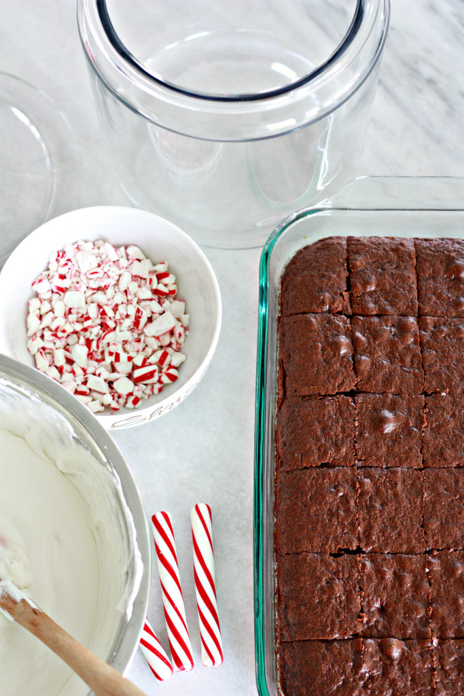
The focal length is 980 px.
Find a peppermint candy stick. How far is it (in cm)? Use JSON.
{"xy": [206, 584], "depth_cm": 60.2}
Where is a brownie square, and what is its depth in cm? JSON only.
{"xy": [318, 597], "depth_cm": 56.2}
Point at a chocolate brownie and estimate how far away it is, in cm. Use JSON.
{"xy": [316, 510], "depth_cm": 57.5}
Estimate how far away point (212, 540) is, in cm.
62.2
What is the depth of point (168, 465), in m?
0.635
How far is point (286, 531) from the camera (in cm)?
57.9
